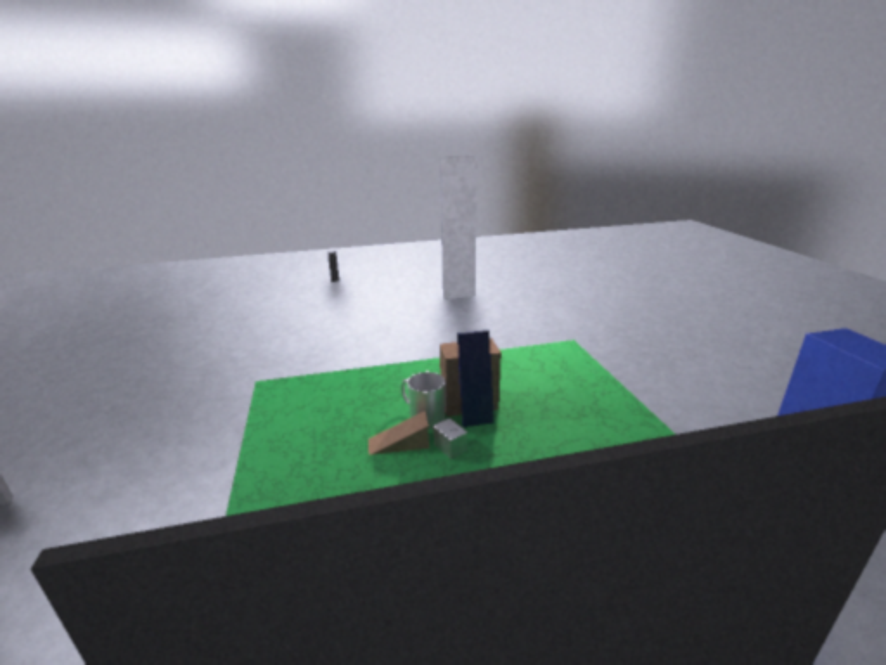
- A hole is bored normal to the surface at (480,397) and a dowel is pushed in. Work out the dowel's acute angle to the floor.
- 15°
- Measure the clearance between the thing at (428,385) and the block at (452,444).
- 4.4 centimetres
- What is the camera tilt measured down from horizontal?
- 26°
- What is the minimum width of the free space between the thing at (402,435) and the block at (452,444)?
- 1.3 centimetres
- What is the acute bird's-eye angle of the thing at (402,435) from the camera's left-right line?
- 9°
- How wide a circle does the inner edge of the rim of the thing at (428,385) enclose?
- 8.6 centimetres
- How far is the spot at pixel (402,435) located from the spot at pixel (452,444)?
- 11.6 centimetres
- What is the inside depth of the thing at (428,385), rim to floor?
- 10.2 centimetres
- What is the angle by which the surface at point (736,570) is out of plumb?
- 0°
